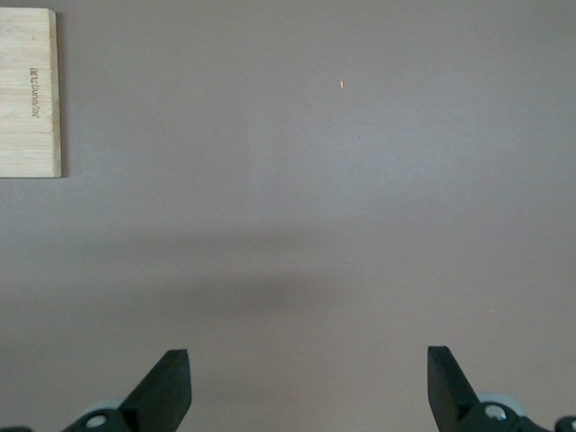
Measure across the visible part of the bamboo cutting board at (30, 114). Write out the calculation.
Real size ≈ 24.0 cm
Opposite edges: (30, 8), (30, 177)
Size in pixels = 177 - 8 = 169 px
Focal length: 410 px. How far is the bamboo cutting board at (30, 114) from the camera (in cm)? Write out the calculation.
Depth = focal length * real size / size in pixels = 410 * 24.0 / 169 = 58.2 cm
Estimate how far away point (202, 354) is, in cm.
61.8
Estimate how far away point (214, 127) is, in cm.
60.1
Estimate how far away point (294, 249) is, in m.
0.61
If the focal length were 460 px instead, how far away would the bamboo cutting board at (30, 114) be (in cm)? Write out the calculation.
Depth = focal length * real size / size in pixels = 460 * 24.0 / 169 = 65.3 cm
